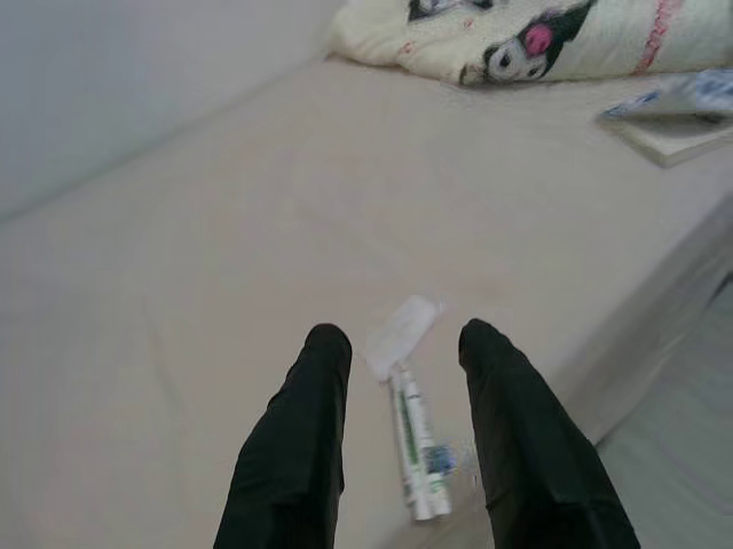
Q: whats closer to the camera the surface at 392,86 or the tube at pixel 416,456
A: tube at pixel 416,456
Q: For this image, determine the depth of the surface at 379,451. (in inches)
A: 17.6
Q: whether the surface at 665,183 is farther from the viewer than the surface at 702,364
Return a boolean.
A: false
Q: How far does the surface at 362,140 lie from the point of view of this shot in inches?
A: 32.7
